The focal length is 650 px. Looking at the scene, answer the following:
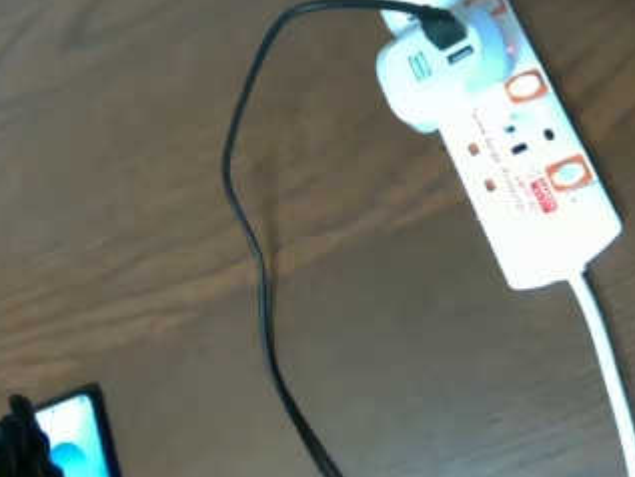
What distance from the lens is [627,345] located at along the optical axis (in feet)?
1.10

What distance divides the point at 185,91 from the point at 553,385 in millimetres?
314

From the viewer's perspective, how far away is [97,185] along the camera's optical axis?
49.5 cm

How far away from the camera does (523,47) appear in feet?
1.15

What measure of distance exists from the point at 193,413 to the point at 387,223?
0.602 ft

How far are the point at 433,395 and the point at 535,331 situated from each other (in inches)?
2.73

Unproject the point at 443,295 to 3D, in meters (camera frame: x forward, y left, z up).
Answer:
(0.379, -0.074, -0.033)

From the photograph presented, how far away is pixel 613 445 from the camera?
0.34 metres

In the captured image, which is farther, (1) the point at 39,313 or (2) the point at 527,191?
(1) the point at 39,313

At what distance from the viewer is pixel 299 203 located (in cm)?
42.4

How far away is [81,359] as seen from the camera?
486 mm

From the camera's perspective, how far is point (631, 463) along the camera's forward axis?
1.073 feet

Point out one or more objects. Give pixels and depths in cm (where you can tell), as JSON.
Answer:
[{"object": "socket", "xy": [523, 147], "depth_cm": 34.0}, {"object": "cable", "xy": [243, 213]}, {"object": "adapter", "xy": [417, 79], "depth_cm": 33.4}]

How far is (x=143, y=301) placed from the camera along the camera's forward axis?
0.47m

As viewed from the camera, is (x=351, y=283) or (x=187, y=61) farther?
(x=187, y=61)

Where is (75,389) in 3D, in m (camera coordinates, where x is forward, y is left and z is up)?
(0.486, 0.175, -0.109)

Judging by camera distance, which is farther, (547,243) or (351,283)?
(351,283)

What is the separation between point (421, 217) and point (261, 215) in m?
0.11
